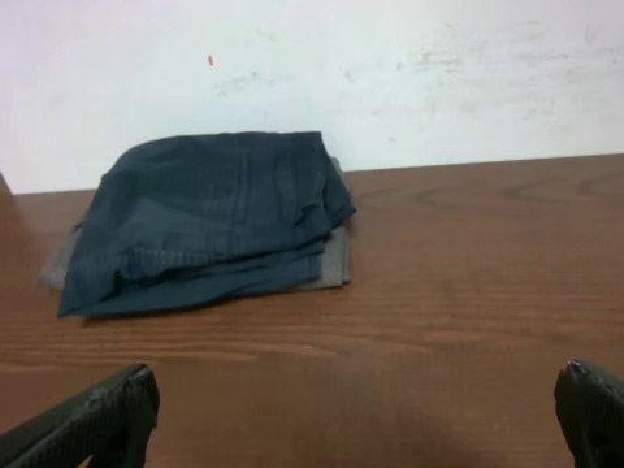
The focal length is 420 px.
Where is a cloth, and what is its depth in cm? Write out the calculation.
Position in the image: (217, 208)
Opposite edges: (83, 229), (354, 210)
Size in the image = √((354 - 83)² + (229 - 210)²) = 272 px
Actual size ≈ 25.9 cm
Distance from the camera = focal length × actual size / size in the image = 420 × 25.9 / 272 = 40.0 cm
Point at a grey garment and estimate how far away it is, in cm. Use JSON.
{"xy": [336, 277], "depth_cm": 38.4}
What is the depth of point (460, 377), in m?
0.297
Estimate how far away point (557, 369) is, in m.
0.295
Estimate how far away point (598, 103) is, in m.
0.551
